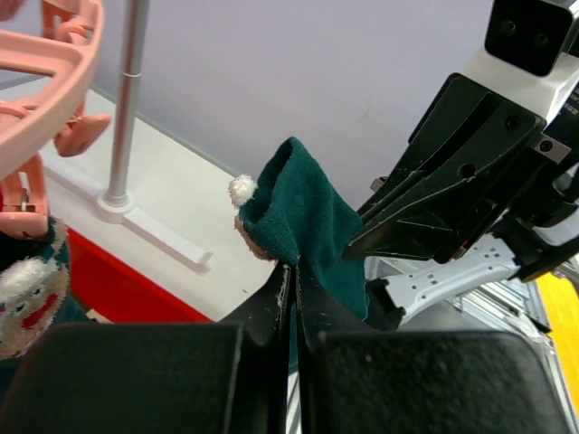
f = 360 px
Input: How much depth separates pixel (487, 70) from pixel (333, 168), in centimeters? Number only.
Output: 55.9
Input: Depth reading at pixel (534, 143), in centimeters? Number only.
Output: 18.8
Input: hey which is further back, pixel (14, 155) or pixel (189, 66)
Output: pixel (189, 66)
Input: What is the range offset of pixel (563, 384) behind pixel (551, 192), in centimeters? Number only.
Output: 48.7
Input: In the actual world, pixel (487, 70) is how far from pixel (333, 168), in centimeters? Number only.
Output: 56.0
